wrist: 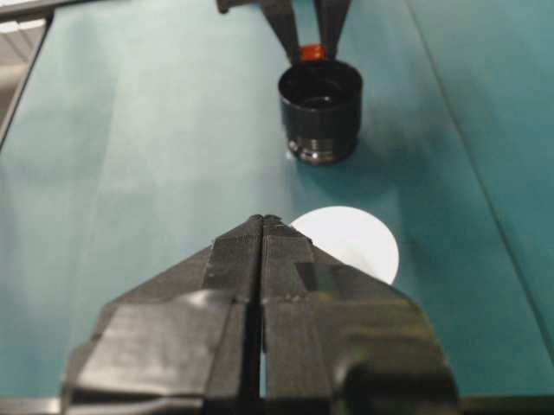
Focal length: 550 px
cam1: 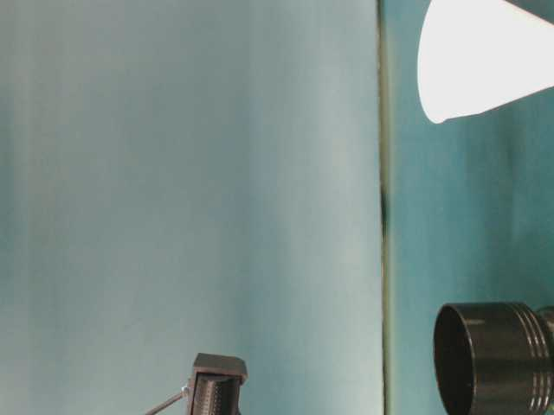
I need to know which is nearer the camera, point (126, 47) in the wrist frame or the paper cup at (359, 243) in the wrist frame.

Of the two, point (126, 47) in the wrist frame and the paper cup at (359, 243) in the wrist frame, the one nearest the camera is the paper cup at (359, 243) in the wrist frame.

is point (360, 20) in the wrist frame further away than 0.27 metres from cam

Yep.

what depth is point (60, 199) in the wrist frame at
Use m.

From where the picture was taken, point (60, 199) in the wrist frame is about 0.501 metres away.

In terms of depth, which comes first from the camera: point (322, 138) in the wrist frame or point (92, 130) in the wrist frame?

Looking at point (322, 138) in the wrist frame and point (92, 130) in the wrist frame, what sits nearer the lens is point (322, 138) in the wrist frame.

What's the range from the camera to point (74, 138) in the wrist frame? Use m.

The camera sees point (74, 138) in the wrist frame at a depth of 0.556 metres.

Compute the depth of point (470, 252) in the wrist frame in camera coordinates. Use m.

The camera sees point (470, 252) in the wrist frame at a depth of 0.404 metres.

